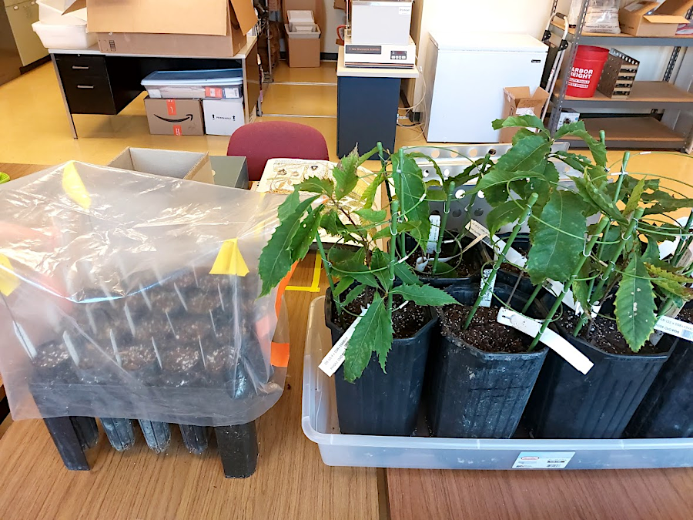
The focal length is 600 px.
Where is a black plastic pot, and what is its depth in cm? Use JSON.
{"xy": [480, 380], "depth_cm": 76.5}
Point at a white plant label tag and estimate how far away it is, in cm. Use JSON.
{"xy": [546, 338], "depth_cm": 75.7}
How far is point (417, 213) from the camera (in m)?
0.735
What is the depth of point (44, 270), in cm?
73.0
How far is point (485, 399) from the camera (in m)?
0.779
